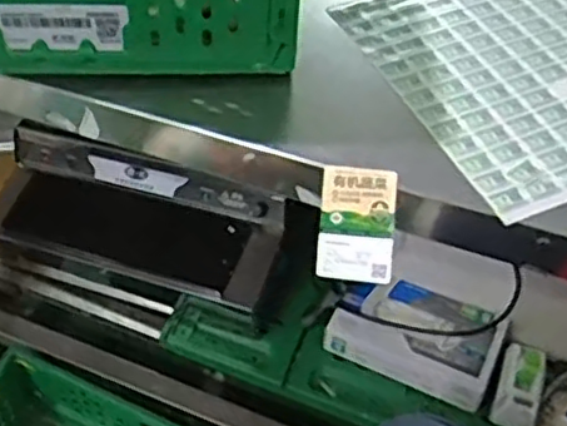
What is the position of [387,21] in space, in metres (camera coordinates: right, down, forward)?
(0.091, -0.175, 0.740)

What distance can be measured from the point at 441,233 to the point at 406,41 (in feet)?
0.608

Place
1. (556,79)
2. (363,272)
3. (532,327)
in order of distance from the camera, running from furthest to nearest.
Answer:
(532,327) > (556,79) > (363,272)

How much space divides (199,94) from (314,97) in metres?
0.099

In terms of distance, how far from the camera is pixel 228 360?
1162mm

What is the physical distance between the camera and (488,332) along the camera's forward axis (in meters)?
1.111

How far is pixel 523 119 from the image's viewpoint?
0.665 m

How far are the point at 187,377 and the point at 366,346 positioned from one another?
26.7 centimetres

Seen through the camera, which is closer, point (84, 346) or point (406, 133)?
point (406, 133)

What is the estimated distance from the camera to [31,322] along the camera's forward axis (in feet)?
3.972

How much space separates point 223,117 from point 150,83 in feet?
0.245

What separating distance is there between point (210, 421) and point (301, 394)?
136 millimetres

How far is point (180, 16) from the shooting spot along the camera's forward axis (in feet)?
2.087

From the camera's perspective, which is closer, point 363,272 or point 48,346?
point 363,272

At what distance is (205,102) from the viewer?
671 mm

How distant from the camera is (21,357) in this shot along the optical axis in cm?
113.4

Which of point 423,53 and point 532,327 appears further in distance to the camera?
point 532,327

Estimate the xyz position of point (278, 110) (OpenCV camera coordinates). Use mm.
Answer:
(-6, -87, 675)

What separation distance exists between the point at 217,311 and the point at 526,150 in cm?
64.5

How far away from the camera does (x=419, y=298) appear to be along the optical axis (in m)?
1.159

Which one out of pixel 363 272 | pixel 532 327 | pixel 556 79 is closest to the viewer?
pixel 363 272

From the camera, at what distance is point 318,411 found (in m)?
1.126

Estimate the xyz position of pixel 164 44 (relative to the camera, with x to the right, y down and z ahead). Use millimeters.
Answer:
(-102, -144, 656)
